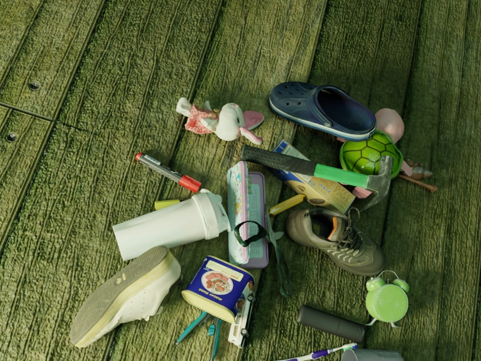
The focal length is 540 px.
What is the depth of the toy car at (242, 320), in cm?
107.1
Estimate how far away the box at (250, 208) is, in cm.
110.5
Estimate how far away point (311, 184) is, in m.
1.152
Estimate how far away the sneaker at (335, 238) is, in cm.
111.4
